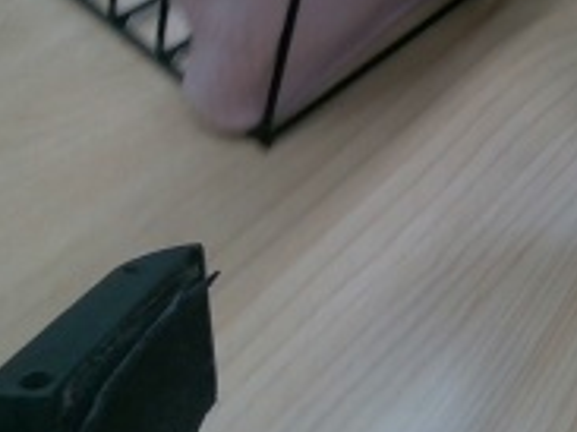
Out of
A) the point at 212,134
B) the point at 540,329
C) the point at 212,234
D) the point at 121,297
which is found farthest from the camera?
the point at 212,134

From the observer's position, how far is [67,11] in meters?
0.312

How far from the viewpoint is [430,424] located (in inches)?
7.30

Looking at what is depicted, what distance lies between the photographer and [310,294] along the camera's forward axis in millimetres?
215

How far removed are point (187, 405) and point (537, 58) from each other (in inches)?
8.66

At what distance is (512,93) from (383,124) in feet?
0.170

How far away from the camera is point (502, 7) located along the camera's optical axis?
28.1cm

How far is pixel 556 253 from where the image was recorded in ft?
0.688

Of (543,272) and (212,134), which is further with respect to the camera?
(212,134)

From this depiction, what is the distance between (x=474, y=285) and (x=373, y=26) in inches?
4.53

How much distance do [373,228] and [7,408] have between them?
0.549ft

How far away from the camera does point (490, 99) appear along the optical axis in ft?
0.826

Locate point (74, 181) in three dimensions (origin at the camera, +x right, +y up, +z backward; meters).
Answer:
(-0.073, 0.012, -0.255)

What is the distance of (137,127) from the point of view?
10.47 inches

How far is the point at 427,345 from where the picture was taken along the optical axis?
0.199 m

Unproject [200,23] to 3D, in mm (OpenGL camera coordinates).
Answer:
(-27, 62, -231)

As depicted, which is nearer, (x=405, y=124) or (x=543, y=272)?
(x=543, y=272)

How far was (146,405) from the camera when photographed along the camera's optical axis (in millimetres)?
83

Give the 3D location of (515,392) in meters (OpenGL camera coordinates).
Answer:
(0.065, -0.051, -0.186)

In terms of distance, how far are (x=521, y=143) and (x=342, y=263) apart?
0.080m

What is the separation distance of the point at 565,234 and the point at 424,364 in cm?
6.6

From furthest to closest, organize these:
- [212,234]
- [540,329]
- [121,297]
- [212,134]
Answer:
[212,134], [212,234], [540,329], [121,297]
